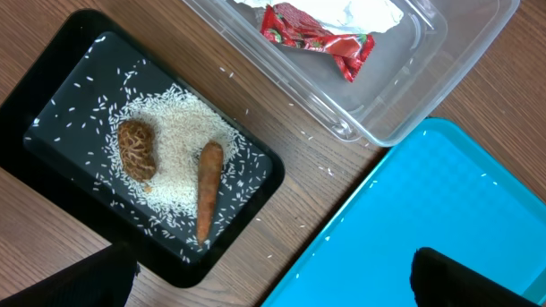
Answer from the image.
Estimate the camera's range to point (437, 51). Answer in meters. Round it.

0.34 meters.

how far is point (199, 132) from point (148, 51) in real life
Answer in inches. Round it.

4 inches.

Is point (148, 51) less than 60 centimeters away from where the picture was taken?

Yes.

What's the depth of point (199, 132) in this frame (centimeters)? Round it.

34 centimeters.

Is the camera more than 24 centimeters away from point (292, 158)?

Yes.

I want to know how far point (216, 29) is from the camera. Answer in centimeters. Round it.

33 centimeters.

